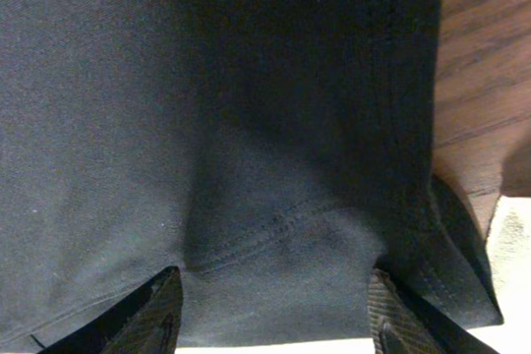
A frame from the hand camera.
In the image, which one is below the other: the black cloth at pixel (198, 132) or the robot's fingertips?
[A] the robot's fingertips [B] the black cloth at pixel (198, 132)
[A]

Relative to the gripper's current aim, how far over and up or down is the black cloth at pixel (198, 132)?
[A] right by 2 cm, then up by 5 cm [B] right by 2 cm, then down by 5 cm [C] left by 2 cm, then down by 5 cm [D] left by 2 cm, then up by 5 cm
[D]

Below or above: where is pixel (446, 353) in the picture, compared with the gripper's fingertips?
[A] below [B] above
[A]

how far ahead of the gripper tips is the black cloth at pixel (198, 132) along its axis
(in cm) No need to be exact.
1 cm

